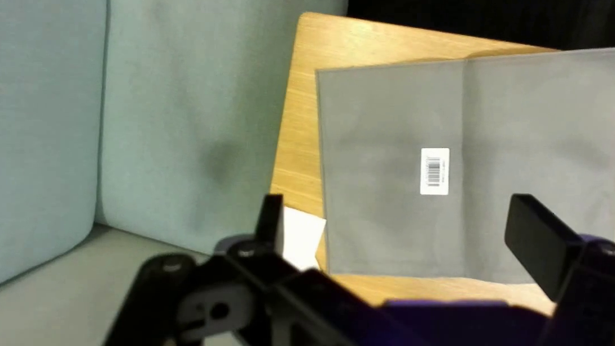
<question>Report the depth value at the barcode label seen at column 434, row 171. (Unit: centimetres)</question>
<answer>49.3 centimetres.</answer>
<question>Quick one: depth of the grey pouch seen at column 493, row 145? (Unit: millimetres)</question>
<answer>475 millimetres.</answer>
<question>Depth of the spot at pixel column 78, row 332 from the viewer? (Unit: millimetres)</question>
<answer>712 millimetres.</answer>
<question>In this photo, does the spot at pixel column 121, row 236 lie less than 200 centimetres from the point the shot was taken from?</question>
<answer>Yep.</answer>
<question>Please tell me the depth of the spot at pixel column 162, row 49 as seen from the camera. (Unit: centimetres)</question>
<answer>84.8 centimetres.</answer>
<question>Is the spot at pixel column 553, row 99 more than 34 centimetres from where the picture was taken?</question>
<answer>Yep.</answer>
